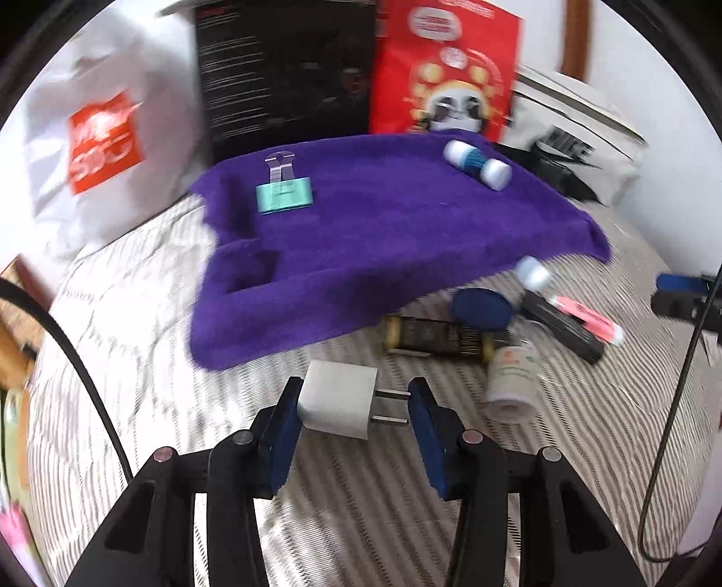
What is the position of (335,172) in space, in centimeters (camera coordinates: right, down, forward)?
(-2.2, -15.0, 26.8)

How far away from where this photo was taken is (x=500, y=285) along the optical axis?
18.4 centimetres

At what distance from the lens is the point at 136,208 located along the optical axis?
0.687ft

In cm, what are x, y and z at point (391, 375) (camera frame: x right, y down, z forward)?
(1.9, 3.3, 14.3)

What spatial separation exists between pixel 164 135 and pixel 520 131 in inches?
19.72

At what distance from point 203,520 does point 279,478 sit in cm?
7.6

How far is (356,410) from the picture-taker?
96mm

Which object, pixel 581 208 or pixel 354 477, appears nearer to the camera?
pixel 354 477

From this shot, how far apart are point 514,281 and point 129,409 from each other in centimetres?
28.1

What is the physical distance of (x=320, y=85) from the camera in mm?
239

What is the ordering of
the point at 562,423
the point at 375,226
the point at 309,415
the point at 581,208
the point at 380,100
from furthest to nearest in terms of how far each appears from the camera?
1. the point at 581,208
2. the point at 380,100
3. the point at 375,226
4. the point at 562,423
5. the point at 309,415

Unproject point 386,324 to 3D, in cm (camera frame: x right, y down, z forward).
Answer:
(1.7, 0.6, 15.3)

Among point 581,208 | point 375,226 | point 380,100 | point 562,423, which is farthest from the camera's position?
point 581,208

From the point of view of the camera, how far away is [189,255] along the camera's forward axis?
19.9cm

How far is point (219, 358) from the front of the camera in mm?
137

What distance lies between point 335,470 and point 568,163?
52.7cm

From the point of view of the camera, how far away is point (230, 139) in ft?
0.82

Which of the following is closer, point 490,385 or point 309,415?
point 309,415

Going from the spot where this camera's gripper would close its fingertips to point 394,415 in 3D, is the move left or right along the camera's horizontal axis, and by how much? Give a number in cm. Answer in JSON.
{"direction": "right", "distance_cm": 1.8}

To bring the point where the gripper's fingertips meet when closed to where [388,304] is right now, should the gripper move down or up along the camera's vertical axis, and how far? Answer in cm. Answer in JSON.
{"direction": "up", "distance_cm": 4.0}

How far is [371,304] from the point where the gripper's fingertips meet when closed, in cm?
4.6

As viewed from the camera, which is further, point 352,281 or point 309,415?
point 352,281

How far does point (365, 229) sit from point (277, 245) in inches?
2.71

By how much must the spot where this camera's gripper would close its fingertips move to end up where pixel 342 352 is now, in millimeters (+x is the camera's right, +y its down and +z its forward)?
(-7, -13, 20)

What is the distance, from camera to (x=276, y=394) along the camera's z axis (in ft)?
0.44

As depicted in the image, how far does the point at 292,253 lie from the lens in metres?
0.19

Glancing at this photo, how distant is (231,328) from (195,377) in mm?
43
